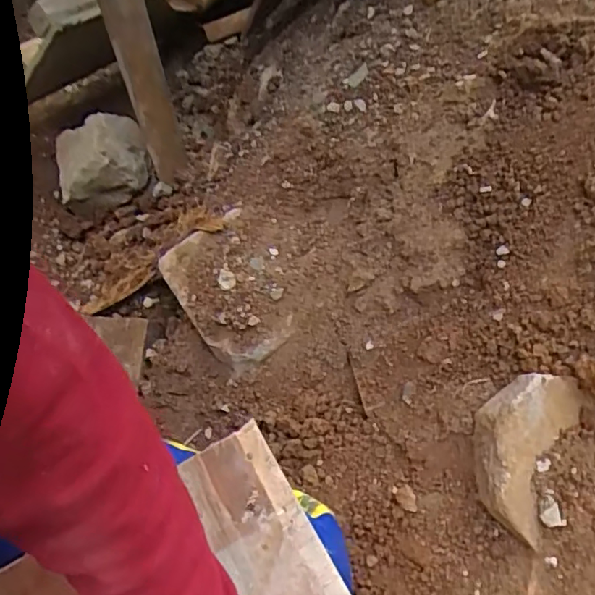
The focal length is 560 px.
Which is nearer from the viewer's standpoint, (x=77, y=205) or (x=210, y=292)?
(x=210, y=292)

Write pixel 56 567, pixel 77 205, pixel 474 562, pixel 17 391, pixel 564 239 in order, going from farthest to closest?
pixel 77 205 → pixel 564 239 → pixel 474 562 → pixel 56 567 → pixel 17 391

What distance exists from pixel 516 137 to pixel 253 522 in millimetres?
480

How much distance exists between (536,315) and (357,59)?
446mm

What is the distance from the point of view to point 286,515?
46.4 centimetres

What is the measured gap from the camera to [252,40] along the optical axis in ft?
3.667

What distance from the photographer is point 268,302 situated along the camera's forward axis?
0.726 meters

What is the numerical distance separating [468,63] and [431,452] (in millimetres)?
469

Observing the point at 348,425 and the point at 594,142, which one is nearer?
the point at 594,142

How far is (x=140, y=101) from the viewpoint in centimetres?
94.3

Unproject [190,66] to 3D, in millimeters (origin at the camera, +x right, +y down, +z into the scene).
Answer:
(-233, -499, 1215)

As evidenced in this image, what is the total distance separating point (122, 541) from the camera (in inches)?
12.83

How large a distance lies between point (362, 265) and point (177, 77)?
2.548 feet

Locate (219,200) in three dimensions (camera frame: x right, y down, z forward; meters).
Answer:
(-0.117, -0.146, 0.844)

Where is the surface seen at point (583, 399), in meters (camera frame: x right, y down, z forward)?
(0.263, 0.094, 0.516)

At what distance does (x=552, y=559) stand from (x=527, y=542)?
0.023 metres

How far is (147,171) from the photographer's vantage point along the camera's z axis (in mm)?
1099

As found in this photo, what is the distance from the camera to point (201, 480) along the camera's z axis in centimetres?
47.0

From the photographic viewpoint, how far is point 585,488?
49.2 centimetres

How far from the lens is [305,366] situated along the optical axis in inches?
28.33

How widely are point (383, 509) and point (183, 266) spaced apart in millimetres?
406

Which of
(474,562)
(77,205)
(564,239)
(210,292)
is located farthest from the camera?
(77,205)
